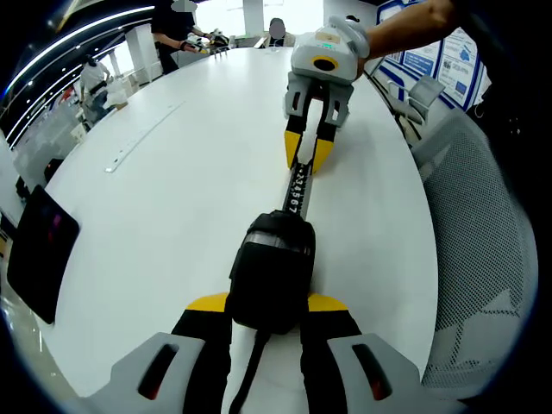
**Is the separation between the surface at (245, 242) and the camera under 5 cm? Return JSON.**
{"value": false}

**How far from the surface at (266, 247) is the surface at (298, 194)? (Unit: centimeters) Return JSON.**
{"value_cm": 13.6}

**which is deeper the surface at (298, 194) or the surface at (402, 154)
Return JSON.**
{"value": "surface at (402, 154)"}

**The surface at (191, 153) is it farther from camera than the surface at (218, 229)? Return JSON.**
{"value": true}

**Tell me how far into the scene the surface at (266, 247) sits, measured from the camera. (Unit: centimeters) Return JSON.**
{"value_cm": 9.3}

